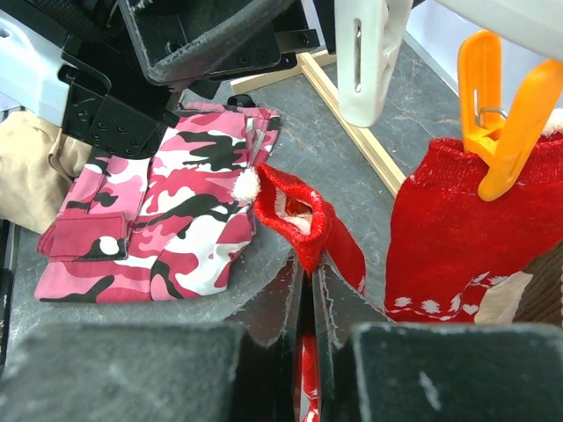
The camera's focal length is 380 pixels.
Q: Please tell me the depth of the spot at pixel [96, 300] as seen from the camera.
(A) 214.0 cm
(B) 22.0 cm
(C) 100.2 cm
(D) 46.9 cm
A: D
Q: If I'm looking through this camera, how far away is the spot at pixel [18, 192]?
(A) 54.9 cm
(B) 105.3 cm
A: A
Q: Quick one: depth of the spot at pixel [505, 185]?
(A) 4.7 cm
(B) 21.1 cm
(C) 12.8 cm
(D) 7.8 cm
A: C
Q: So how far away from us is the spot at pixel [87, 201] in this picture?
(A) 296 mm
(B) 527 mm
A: B
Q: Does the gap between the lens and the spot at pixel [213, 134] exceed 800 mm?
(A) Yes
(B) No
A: B
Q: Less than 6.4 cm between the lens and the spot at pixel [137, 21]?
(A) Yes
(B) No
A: B
